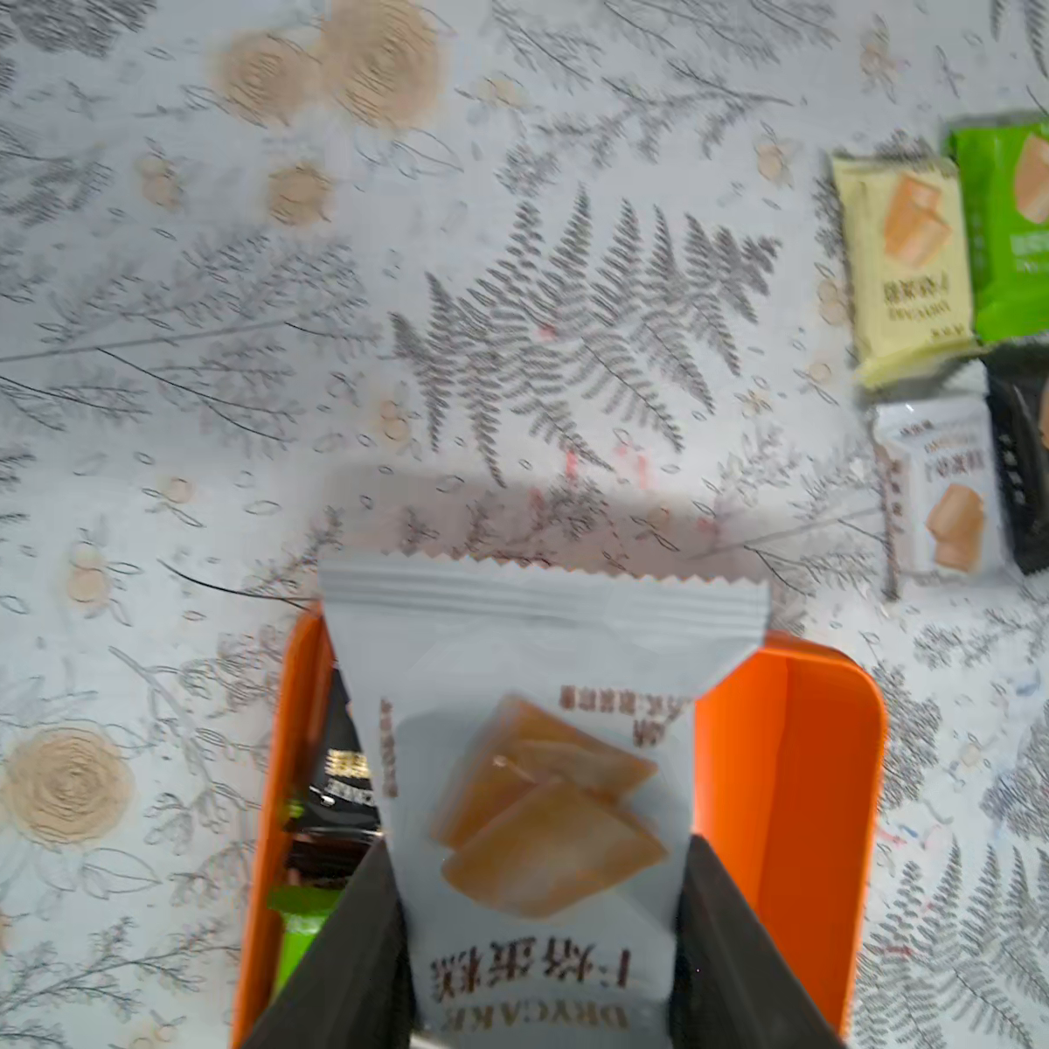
Suppose the wrist-camera picture is spun 180 degrees. Of the white packet @ (936, 461) or the green packet @ (1030, 256), which ends up closer to the image's top? the white packet
Suppose the green packet @ (1030, 256) gets bumped leftward in the photo. Does that move it toward the centre? yes
